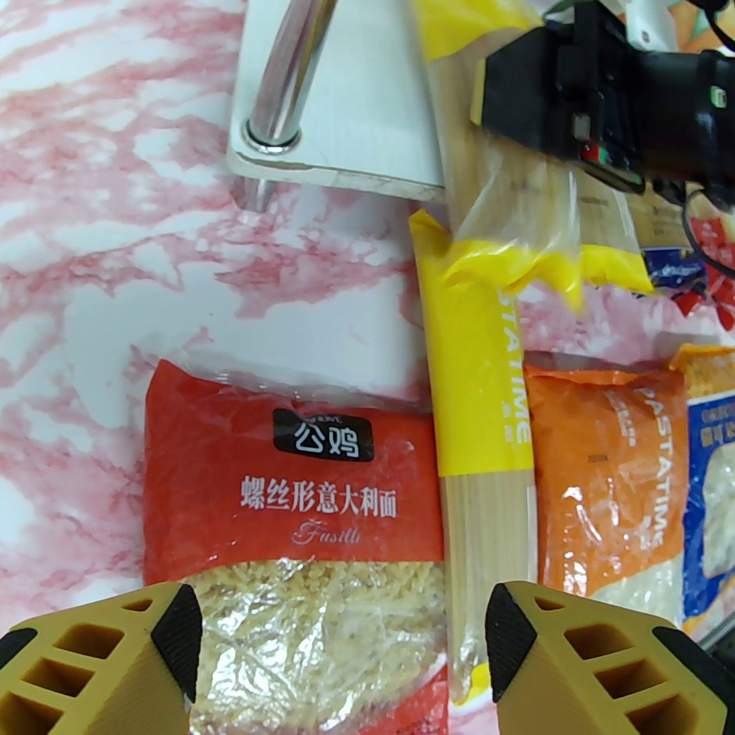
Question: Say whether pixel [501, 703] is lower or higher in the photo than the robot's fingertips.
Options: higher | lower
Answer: lower

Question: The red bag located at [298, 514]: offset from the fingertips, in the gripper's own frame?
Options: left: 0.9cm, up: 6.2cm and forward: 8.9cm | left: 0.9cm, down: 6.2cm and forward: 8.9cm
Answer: left: 0.9cm, down: 6.2cm and forward: 8.9cm

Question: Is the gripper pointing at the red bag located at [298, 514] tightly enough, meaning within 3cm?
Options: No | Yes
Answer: No

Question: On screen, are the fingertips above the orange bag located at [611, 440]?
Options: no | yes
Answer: no

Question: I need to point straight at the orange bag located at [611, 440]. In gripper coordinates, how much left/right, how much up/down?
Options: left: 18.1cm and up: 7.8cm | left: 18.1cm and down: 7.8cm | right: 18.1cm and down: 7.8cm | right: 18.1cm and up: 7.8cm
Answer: right: 18.1cm and down: 7.8cm

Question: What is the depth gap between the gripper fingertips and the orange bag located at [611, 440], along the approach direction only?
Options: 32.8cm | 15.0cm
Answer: 15.0cm

